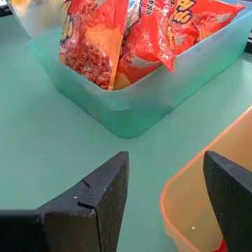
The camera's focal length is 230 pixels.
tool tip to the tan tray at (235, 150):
8.6 centimeters
